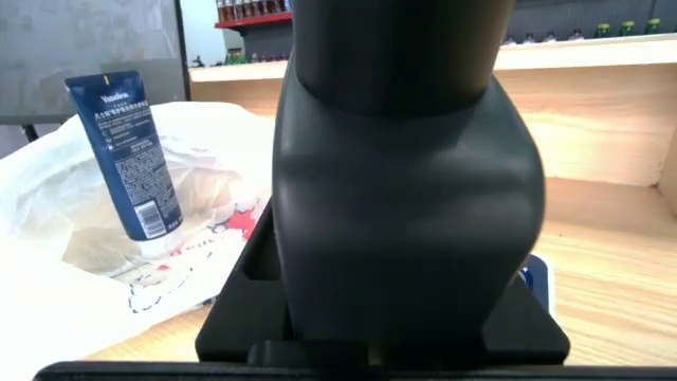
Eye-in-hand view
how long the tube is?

It measures roughly 167 mm.

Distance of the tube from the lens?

The camera is 330 mm from the tube.

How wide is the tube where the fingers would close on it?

Maybe 64 mm.

